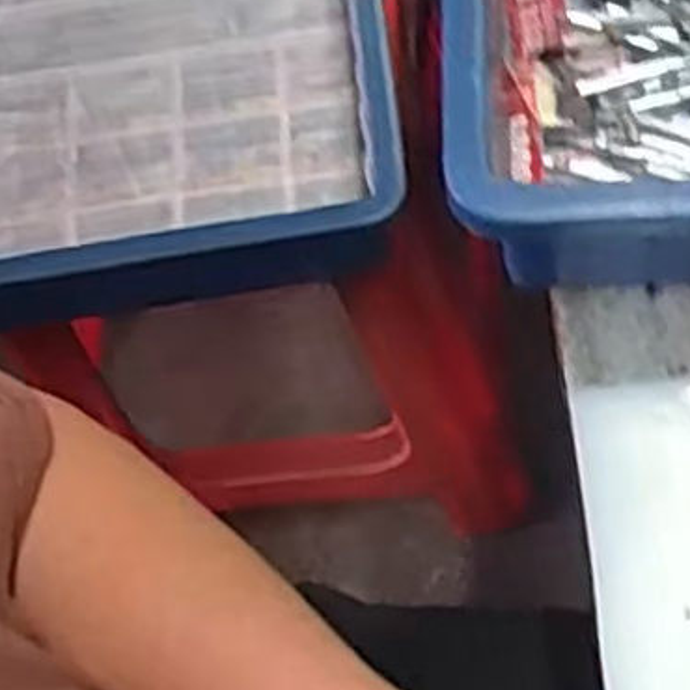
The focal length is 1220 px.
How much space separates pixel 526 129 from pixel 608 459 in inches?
5.08

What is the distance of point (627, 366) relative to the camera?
419mm

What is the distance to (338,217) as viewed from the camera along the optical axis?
0.573 metres

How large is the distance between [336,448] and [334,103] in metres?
0.332

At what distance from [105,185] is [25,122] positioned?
0.206 feet

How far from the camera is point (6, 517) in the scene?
32.8cm

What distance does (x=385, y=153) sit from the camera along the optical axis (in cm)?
58.7

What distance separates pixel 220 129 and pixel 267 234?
0.416 ft

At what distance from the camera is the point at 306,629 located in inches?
13.07

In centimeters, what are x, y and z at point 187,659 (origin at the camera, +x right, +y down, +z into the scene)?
(-4.0, 8.2, 32.3)

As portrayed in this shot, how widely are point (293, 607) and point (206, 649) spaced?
0.027m

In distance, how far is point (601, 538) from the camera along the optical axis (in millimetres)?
389

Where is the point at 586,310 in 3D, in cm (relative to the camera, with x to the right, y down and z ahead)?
(8.7, -1.2, 43.3)

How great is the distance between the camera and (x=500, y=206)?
1.206ft

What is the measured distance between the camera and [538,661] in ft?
1.672

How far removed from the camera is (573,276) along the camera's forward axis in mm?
421

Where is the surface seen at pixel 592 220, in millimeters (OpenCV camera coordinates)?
(76, -38, 366)
